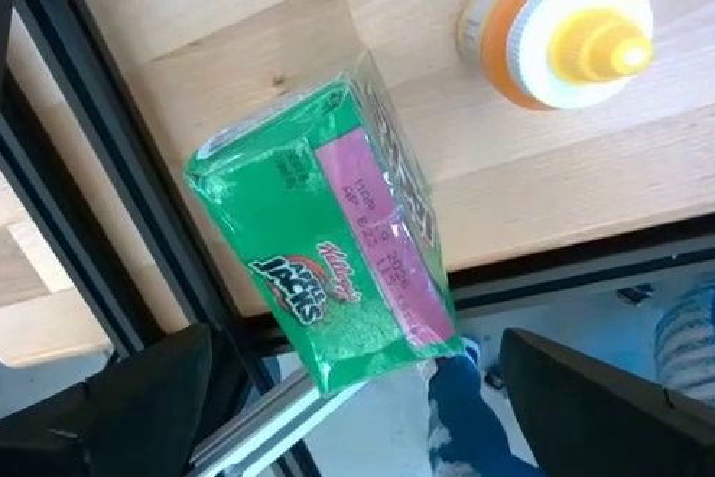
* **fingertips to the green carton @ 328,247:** 2.5 centimetres
